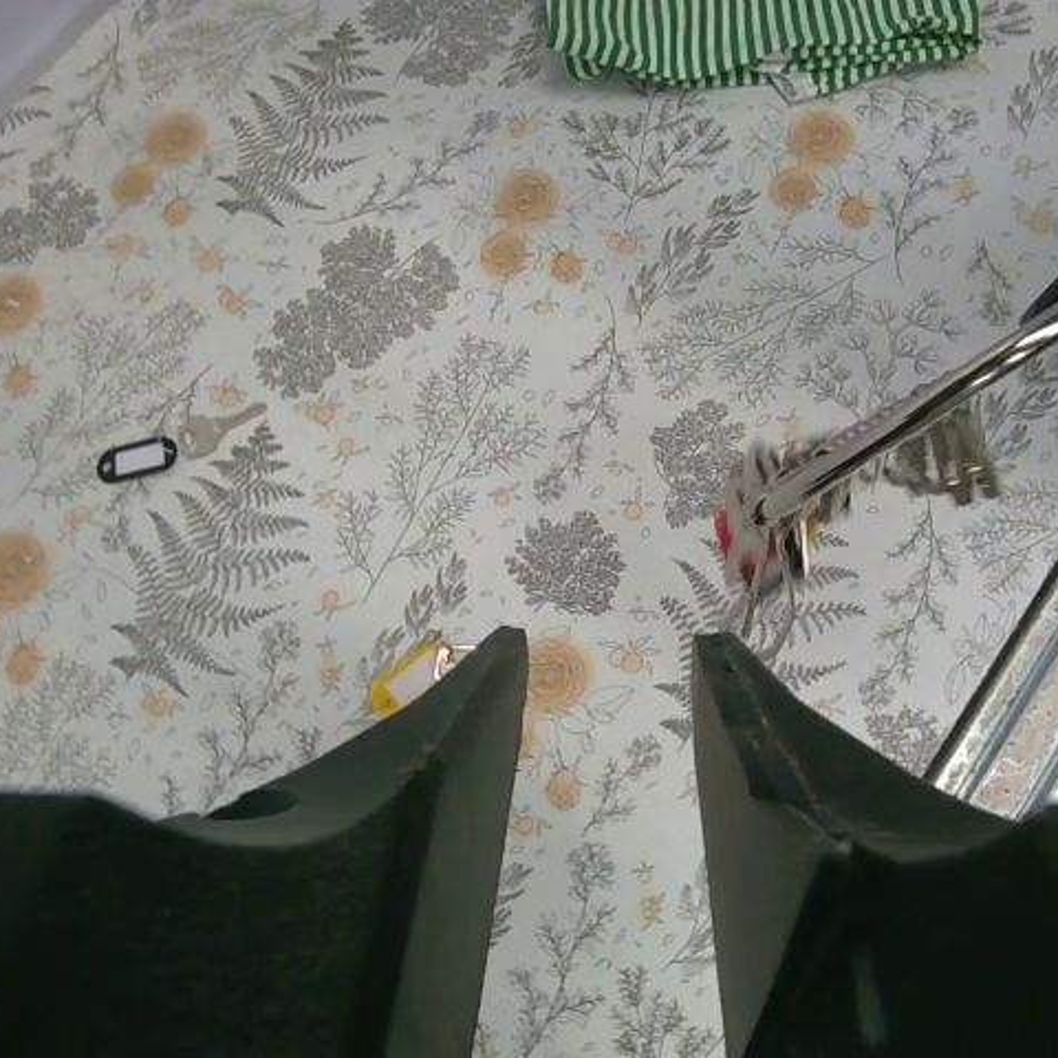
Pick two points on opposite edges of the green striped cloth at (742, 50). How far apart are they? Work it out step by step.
True size ≈ 25.4 cm
Opposite edges: (554, 50), (975, 50)
Size in the image = 975 - 554 = 421 px
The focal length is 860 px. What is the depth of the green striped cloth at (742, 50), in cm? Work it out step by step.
Distance from the camera = focal length · true size / size in the image = 860 · 25.4 / 421 = 51.9 cm
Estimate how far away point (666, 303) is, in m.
0.496
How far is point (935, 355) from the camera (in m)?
0.479
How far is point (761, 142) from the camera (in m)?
0.520
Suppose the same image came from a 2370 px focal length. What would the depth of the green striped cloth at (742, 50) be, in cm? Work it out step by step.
Distance from the camera = focal length · true size / size in the image = 2370 · 25.4 / 421 = 143.0 cm
